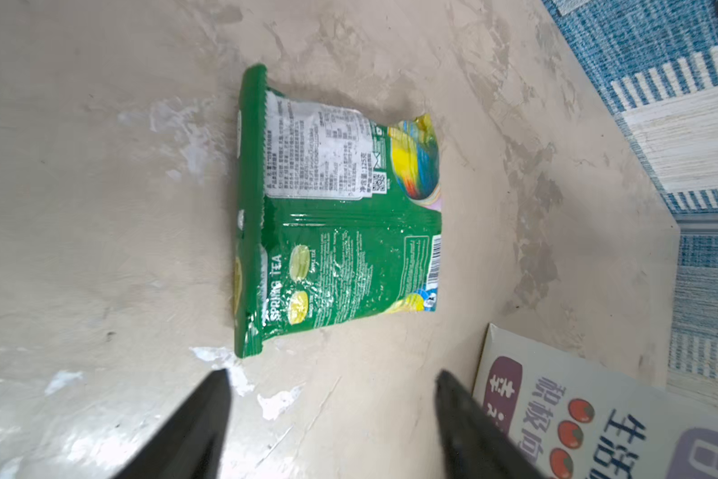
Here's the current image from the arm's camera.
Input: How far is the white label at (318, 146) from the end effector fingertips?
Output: Approx. 107 millimetres.
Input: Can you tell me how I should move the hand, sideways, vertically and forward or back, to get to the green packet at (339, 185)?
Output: 7 millimetres right, then 27 millimetres up, then 93 millimetres forward.
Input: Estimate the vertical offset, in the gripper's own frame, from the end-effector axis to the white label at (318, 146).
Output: 46 millimetres up.
